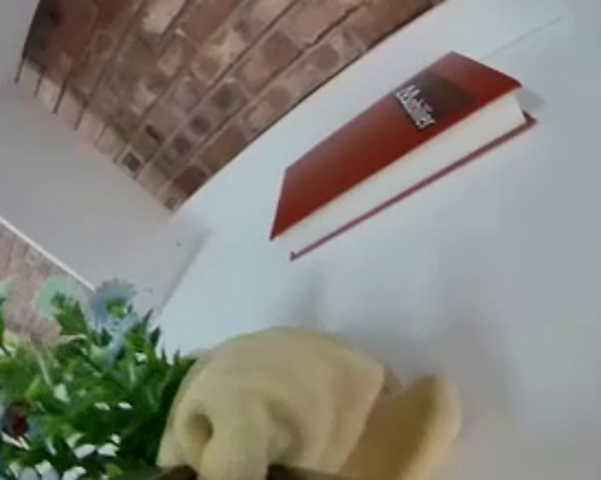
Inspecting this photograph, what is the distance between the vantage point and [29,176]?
0.444 metres

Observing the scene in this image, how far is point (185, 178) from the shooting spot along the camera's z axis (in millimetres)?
685

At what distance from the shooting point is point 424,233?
25.5cm

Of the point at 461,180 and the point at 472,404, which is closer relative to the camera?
the point at 472,404

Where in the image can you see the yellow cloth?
(292, 397)

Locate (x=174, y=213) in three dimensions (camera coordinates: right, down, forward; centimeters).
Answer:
(-25.3, -5.9, 64.7)

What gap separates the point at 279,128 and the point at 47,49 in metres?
0.498

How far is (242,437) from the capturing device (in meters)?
0.087

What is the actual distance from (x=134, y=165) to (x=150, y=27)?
0.981 ft

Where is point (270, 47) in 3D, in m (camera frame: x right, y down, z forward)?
(-0.036, -0.301, 0.497)

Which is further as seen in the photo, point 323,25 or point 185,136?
point 185,136

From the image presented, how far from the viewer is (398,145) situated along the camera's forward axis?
0.967ft

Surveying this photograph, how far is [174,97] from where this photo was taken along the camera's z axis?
56.8 centimetres

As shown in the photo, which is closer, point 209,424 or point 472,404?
point 209,424

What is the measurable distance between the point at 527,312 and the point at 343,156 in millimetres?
243

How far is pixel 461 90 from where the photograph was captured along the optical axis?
0.285 meters

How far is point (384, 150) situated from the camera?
30.7 cm

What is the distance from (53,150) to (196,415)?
0.620 m
